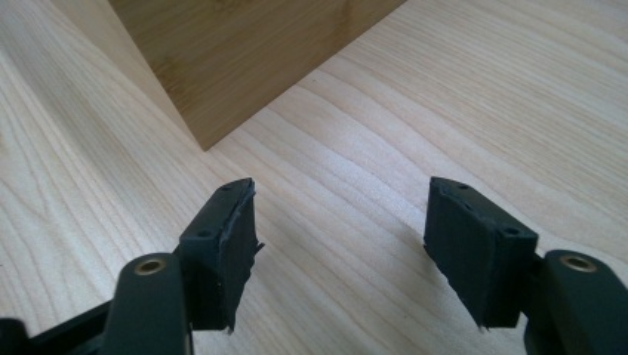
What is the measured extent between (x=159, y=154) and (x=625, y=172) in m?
0.181

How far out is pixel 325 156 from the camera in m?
0.129

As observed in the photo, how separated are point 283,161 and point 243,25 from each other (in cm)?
5.1

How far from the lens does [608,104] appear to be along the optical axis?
13.4 cm

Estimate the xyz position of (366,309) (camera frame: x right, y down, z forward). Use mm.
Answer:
(17, 42, 101)

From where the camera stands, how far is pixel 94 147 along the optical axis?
13.7 cm

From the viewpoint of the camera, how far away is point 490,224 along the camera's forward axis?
0.068 meters

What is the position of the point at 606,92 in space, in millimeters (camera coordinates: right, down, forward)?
(125, -36, 137)

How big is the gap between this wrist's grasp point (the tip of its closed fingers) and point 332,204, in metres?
0.008

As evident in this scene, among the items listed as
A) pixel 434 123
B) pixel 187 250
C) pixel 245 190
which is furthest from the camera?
pixel 434 123

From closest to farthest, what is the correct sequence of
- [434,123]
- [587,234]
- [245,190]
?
[245,190], [587,234], [434,123]

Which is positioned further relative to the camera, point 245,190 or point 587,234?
point 587,234

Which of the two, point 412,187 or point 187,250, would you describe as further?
point 412,187

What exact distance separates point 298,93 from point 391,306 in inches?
3.77

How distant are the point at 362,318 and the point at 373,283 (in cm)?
1.2

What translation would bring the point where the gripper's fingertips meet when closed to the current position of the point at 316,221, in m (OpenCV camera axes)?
(-0.008, 0.009, 0.004)

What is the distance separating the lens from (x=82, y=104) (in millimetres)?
150

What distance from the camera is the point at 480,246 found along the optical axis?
0.070m

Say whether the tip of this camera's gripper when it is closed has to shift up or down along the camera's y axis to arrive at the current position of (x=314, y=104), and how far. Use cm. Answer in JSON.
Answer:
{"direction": "up", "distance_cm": 3.9}

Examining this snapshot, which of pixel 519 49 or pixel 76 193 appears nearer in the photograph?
pixel 76 193

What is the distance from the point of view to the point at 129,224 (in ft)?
0.392

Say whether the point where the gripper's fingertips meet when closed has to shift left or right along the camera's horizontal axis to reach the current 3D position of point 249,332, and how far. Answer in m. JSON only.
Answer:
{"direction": "left", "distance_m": 0.029}

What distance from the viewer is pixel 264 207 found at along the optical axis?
120 millimetres

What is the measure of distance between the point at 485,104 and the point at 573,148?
0.121 feet

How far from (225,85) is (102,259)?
0.251ft

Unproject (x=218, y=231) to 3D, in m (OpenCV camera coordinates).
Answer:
(-0.020, 0.011, 0.067)

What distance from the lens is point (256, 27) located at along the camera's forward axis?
0.113 m
